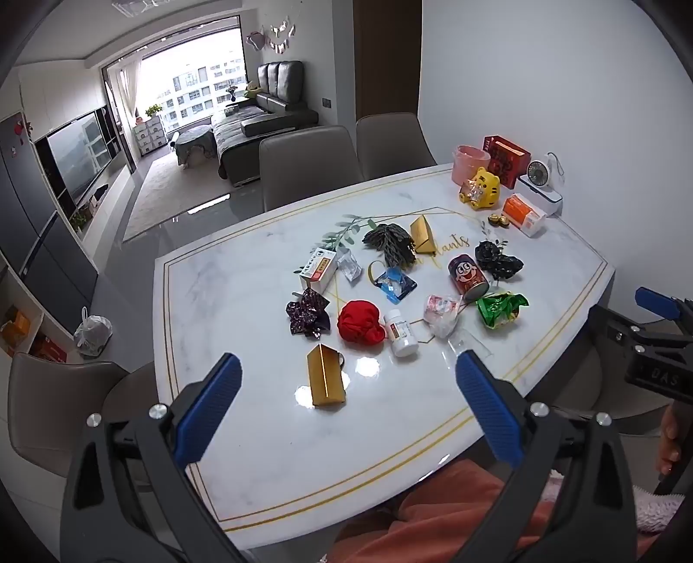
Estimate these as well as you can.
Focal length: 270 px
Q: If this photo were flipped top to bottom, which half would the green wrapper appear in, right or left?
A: Right
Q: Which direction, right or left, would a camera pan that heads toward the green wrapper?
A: Right
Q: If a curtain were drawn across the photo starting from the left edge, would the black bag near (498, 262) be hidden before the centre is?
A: No
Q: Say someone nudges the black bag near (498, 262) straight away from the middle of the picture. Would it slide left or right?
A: Right
